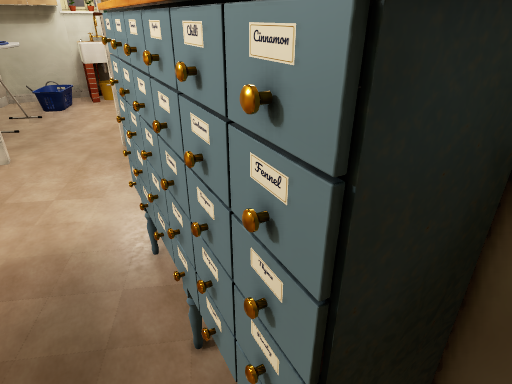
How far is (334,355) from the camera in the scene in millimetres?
417

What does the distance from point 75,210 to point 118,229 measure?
435 millimetres

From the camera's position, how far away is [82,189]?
2.554 meters

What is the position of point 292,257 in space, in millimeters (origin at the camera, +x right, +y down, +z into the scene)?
(43, 77, 401)

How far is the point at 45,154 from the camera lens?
320.4 centimetres

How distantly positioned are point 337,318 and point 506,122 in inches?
11.70

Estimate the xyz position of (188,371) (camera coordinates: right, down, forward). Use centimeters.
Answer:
(-24.7, 65.6, 124.2)

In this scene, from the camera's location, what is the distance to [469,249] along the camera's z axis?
0.484m

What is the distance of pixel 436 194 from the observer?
38.1 centimetres

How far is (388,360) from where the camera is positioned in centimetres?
50.4

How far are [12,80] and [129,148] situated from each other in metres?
4.835

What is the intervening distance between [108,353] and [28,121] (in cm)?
397.6

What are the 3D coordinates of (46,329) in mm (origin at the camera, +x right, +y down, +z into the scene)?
(-868, 570, 1408)

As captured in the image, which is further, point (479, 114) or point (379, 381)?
point (379, 381)

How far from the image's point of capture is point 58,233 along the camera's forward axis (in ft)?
6.670

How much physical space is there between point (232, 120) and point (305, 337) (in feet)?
0.973

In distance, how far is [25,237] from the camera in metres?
1.995

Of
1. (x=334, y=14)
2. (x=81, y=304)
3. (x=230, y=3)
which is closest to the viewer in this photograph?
(x=334, y=14)

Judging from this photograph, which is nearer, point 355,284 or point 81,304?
point 355,284

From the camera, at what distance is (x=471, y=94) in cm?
33.6

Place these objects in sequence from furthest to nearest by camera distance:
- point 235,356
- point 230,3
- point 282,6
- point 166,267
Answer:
1. point 166,267
2. point 235,356
3. point 230,3
4. point 282,6

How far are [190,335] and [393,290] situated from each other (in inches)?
45.31
